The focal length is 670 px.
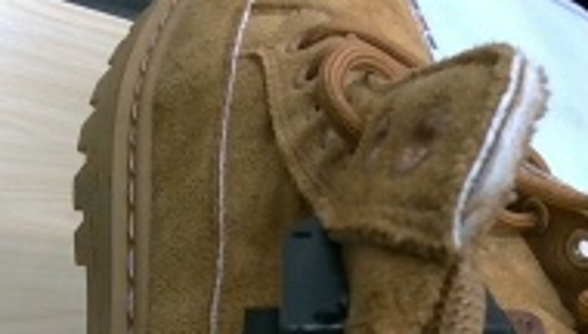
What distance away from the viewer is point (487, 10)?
401 mm

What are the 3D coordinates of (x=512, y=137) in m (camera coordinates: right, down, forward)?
(0.027, -0.004, 0.084)

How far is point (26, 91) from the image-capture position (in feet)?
1.296

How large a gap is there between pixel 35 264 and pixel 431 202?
0.292 metres

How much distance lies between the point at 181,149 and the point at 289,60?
33mm

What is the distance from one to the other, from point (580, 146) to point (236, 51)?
0.269m

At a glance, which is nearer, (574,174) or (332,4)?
(332,4)

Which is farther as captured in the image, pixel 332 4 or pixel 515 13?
pixel 515 13

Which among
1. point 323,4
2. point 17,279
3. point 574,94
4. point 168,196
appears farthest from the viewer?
point 574,94

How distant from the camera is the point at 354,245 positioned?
0.094 meters

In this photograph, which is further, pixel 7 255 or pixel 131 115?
pixel 7 255

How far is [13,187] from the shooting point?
35.2 cm

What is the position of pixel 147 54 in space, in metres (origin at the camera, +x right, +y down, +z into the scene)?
(-0.037, -0.028, 0.173)

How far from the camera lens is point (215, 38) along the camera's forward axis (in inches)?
6.58

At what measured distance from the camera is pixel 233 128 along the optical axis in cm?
15.3

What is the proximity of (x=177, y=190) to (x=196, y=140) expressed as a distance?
12 millimetres

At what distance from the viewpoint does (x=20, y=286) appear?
0.322 metres

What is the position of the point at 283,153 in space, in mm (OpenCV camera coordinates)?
(-2, -3, 141)

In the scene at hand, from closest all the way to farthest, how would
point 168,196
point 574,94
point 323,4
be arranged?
point 168,196 < point 323,4 < point 574,94

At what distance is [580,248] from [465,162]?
0.286 ft

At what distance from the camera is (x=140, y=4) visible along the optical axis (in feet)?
4.956

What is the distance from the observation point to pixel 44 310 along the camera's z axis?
0.322 m

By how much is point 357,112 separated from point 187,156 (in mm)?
44
